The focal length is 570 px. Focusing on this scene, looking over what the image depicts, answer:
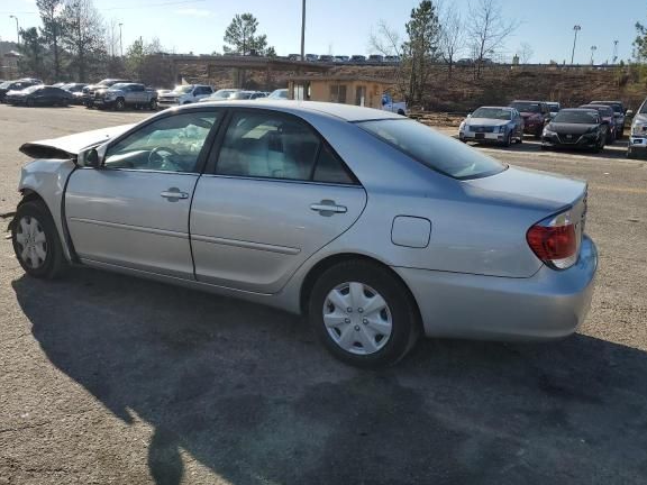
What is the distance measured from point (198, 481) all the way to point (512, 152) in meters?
17.1

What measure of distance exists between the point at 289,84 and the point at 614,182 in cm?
2171

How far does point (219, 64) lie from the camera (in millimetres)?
42435

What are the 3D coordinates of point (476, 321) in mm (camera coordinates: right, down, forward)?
(845, 436, 3154)

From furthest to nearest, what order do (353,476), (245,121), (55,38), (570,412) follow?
(55,38)
(245,121)
(570,412)
(353,476)

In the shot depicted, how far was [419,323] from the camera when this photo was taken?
10.9ft

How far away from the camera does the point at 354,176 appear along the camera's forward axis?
11.0ft

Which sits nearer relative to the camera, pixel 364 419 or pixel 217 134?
pixel 364 419

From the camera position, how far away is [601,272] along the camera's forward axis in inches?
213

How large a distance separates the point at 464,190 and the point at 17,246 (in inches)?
147

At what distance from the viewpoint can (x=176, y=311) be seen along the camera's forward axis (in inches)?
168

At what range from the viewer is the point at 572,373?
350 centimetres

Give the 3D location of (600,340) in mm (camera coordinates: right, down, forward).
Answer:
(1911, 678, 3951)

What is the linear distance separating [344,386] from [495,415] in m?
0.83

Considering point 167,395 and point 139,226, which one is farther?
point 139,226

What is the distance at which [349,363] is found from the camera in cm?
347

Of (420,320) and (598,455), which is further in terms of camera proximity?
(420,320)

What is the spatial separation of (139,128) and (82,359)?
1.71 meters

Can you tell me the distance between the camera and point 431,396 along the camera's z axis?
3.19 metres

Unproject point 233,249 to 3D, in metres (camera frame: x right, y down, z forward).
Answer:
(-0.58, 0.05, 3.69)

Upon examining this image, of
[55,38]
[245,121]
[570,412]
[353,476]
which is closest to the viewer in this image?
[353,476]

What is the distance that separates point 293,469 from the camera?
257 cm

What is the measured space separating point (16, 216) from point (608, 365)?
4.63 m
